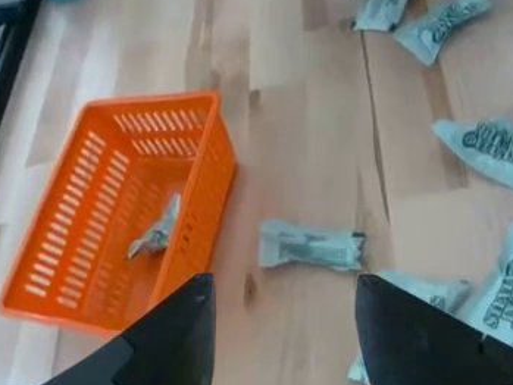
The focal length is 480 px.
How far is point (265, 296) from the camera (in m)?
0.28
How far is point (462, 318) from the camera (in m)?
0.23
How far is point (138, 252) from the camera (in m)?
0.32
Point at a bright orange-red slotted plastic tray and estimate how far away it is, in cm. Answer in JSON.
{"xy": [149, 149], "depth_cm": 35.0}
